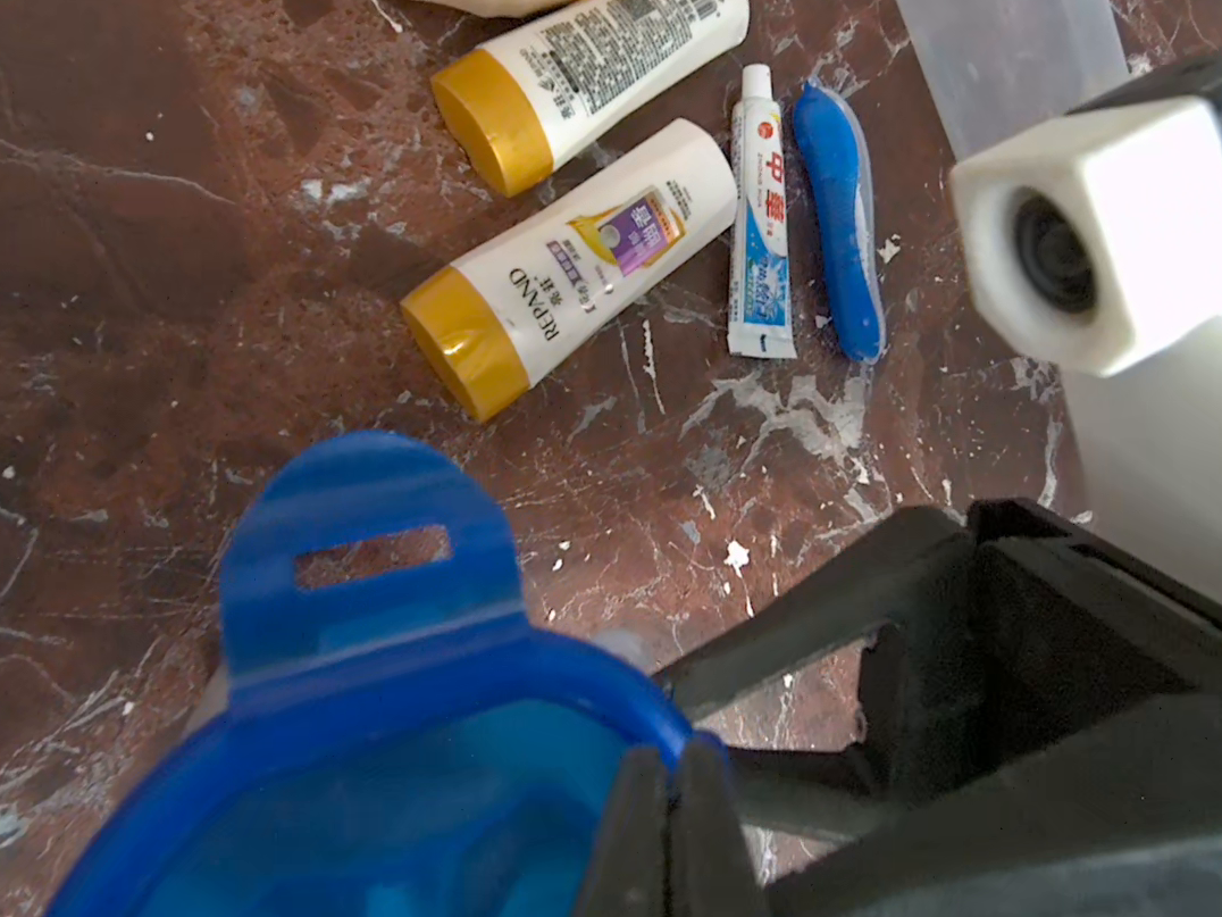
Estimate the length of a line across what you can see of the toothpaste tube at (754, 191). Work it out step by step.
True size ≈ 10.6 cm
Endpoints: (748, 66), (762, 357)
Size in the image = sqrt((762 - 748)^2 + (357 - 66)^2) = 291 px
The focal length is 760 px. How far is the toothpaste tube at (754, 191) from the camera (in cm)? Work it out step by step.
Distance = focal length * true size / size in the image = 760 * 10.6 / 291 = 27.7 cm
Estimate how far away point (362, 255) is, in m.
0.234
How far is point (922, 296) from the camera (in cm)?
33.9
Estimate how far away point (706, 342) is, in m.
0.285
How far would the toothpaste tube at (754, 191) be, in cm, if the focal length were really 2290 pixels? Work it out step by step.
Distance = focal length * true size / size in the image = 2290 * 10.6 / 291 = 83.4 cm
